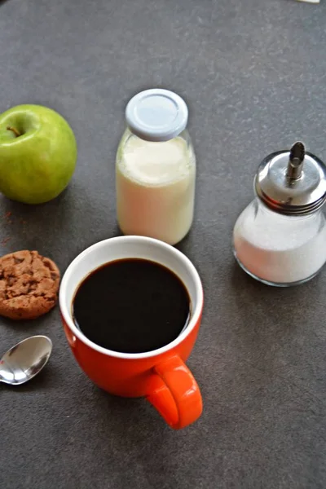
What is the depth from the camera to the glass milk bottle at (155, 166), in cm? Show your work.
Opposite edges: (156, 88), (156, 239)
Real size parallel to the image plane ≈ 17.7 cm
Apparent size = 239 − 88 = 151 px
Focal length ≈ 630 px
Depth = focal length × real size / apparent size = 630 × 17.7 / 151 = 73.8 cm
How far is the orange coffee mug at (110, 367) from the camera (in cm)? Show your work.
Opposite edges: (169, 245), (170, 426)
Real size parallel to the image plane ≈ 17.6 cm
Apparent size = √((170 − 169)² + (426 − 245)²) = 181 px
Depth = focal length × real size / apparent size = 630 × 17.6 / 181 = 61.3 cm
